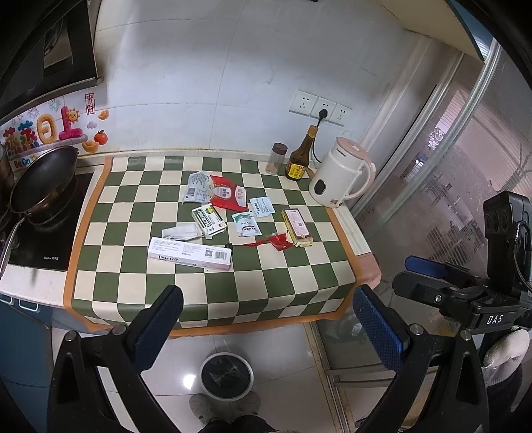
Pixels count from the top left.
Distance between the round black-lined bin at (226, 376) and the red packet at (227, 195) please
I need it in meters.
0.939

When you look at this picture and think about how far things are from the camera, which would you say is nearer, the pink-and-white kettle or the crumpled tissue?
crumpled tissue

which is deeper the green-and-cream checkered counter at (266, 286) or the spice jar
spice jar

Would the small green-and-white box at (209, 221) go between two walls 0.2m apart? Yes or no?
yes

Tell me the distance from the viewpoint to the brown bottle. I need it in meters.
0.742

Between the long white toothpaste box at (189, 253) and the small green-and-white box at (209, 221), which is further from where the shot was taken?
small green-and-white box

